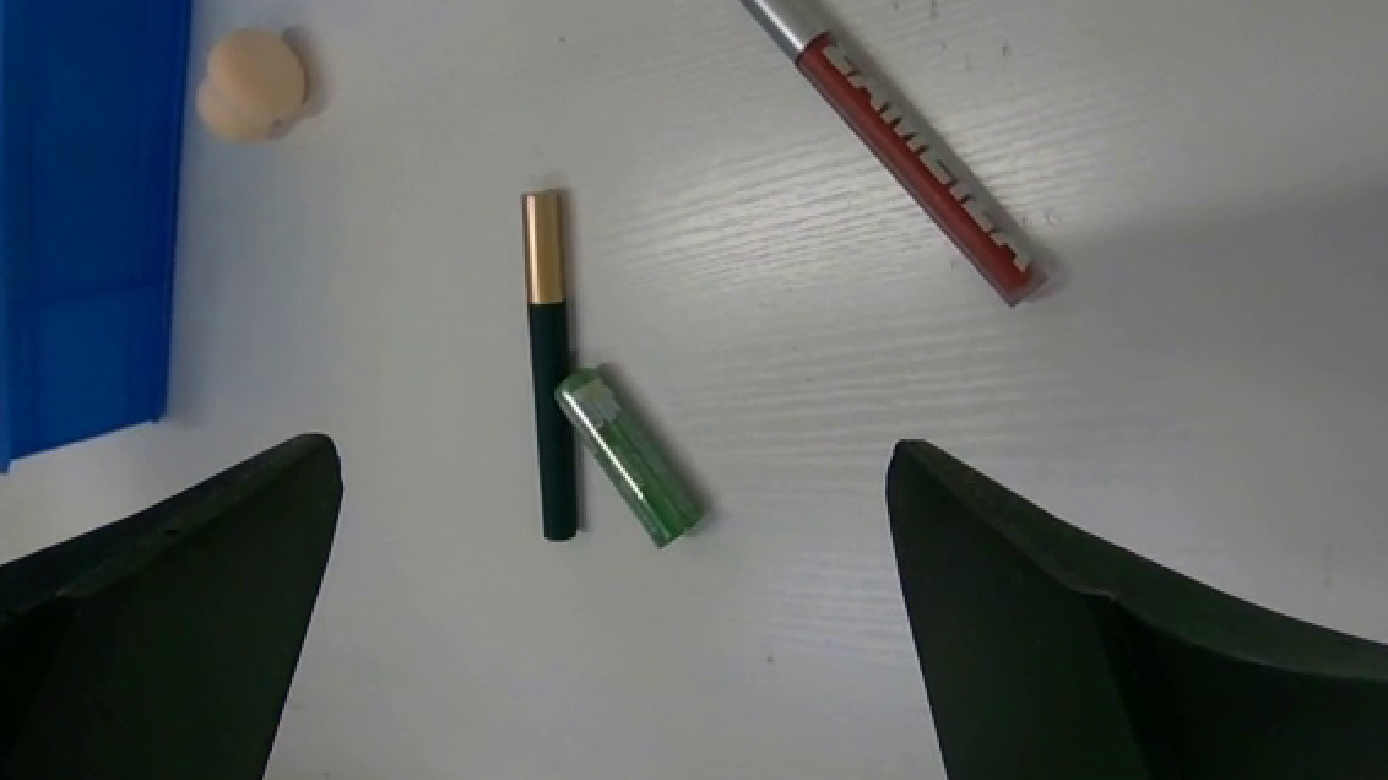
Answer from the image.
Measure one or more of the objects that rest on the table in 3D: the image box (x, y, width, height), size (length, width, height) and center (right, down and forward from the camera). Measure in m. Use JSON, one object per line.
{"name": "green battery", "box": [557, 368, 149, 179], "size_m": [0.066, 0.015, 0.017], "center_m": [-0.021, 0.022, 0.339]}

